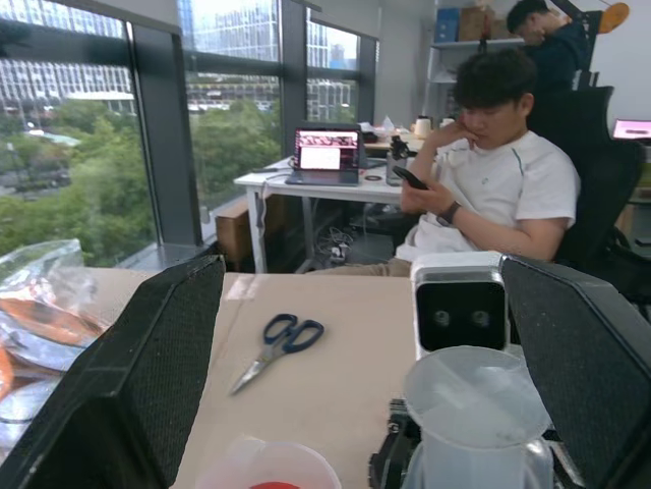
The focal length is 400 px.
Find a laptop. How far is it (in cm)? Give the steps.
Location: (329, 152)
Opposite edges: (295, 155), (359, 158)
Apparent size = sqrt((359 - 295)**2 + (158 - 155)**2) = 64 px
True size ~ 27.5 cm
Distance = focal length * true size / apparent size = 400 * 27.5 / 64 = 171.9 cm
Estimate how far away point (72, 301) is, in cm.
46.0
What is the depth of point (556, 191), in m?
0.994
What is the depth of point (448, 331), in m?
0.174
